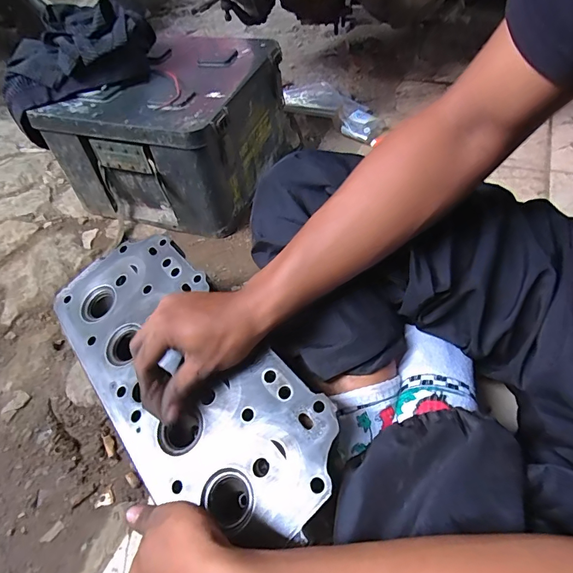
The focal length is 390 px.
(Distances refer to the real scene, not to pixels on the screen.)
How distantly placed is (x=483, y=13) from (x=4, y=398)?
193.7 cm

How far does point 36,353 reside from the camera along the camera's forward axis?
23.44 inches

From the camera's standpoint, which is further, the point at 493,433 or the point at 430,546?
the point at 493,433

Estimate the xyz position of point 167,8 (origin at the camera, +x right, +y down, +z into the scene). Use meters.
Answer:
(-0.683, -1.597, 2.252)

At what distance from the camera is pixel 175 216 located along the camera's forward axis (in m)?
0.77

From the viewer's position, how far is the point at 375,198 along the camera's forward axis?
34.3 cm

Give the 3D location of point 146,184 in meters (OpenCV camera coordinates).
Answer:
(-0.268, -0.195, 0.748)

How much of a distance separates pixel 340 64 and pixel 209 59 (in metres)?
0.70

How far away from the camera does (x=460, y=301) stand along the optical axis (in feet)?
1.31

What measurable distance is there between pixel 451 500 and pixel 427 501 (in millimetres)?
16

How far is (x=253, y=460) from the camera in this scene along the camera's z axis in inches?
13.60

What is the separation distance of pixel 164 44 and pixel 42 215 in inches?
18.05

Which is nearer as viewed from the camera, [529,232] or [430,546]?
[430,546]

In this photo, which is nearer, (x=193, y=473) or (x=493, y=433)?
(x=493, y=433)

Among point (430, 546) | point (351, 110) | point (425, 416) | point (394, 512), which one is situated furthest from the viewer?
point (351, 110)

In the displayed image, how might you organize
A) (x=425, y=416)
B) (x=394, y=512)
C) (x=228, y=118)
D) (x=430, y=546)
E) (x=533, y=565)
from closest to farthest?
(x=533, y=565) < (x=430, y=546) < (x=394, y=512) < (x=425, y=416) < (x=228, y=118)

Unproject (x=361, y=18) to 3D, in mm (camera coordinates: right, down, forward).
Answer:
(309, -1110, 1622)

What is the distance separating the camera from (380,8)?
95.8 cm

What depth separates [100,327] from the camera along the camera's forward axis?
474 millimetres

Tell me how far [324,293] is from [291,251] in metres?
0.05

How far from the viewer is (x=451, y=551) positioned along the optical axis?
0.670 ft

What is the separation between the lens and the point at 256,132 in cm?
79.5

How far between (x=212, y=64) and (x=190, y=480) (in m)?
0.74
